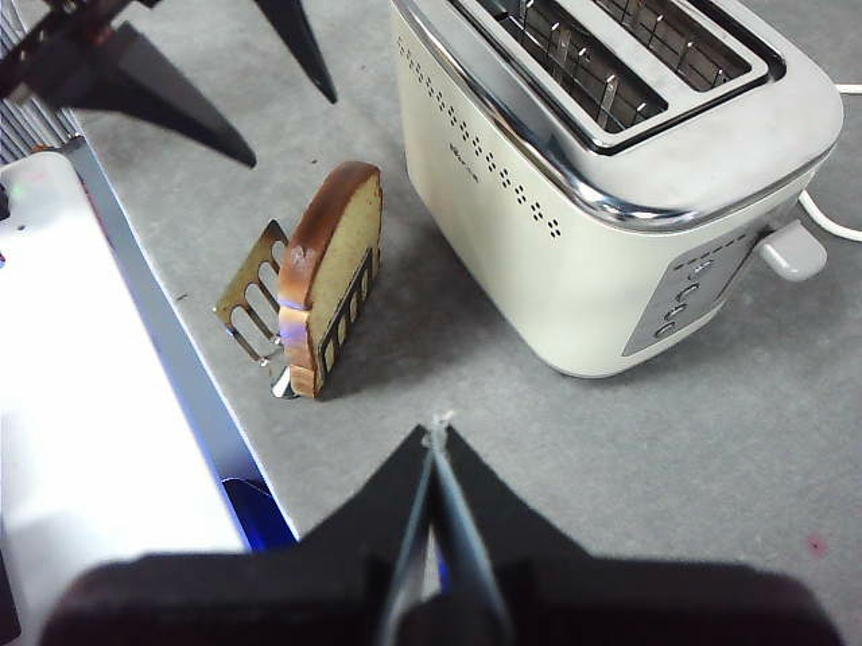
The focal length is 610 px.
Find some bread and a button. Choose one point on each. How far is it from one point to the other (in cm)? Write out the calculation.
Bread: pixel (330, 263), depth ≈ 32.7 cm
Button: pixel (705, 265), depth ≈ 30.2 cm
Gap across the image ≈ 19.1 cm
Depth gap = 32.7 - 30.2 = 2.5 cm
Straight-line distance = sqrt(gap across the image^2 + depth gap^2) = sqrt(19.1^2 + 2.5^2) = 19.3 cm
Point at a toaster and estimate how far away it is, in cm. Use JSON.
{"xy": [612, 151], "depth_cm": 27.2}
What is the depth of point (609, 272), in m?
0.292
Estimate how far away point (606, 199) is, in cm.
26.1
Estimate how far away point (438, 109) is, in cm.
35.5
